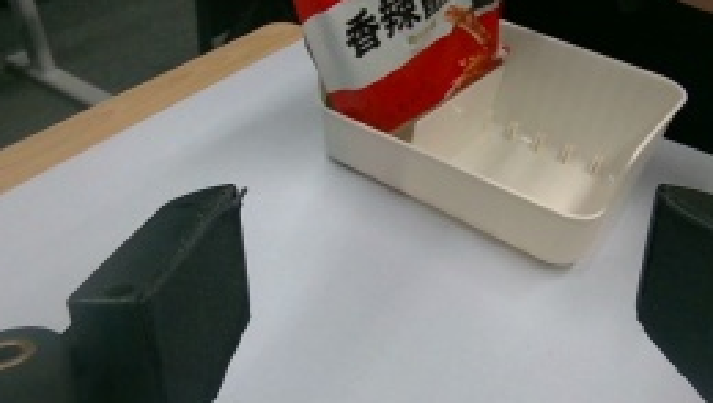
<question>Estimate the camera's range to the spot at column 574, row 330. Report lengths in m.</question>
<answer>0.348 m</answer>
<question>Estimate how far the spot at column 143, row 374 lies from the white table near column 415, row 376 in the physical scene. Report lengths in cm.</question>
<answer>26.3 cm</answer>
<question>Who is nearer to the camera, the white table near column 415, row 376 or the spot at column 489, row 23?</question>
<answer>the white table near column 415, row 376</answer>
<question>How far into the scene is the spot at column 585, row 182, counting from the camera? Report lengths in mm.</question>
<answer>465 mm</answer>
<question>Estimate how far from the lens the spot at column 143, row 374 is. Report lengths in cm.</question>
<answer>7.5 cm</answer>
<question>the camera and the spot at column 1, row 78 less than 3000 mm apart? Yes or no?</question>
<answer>yes</answer>
